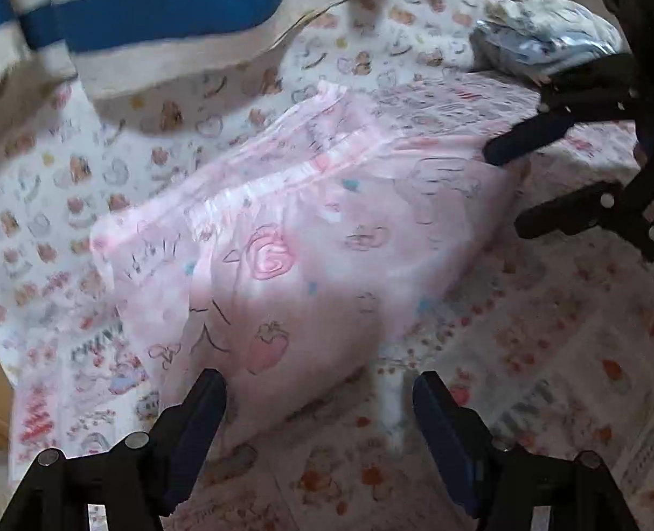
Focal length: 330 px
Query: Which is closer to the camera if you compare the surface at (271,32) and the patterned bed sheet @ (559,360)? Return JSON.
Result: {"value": "patterned bed sheet @ (559,360)"}
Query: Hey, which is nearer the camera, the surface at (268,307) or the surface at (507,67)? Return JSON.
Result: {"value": "surface at (268,307)"}
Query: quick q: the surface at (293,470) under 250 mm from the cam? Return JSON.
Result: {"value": true}
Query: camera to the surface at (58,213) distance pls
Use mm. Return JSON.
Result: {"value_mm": 310}
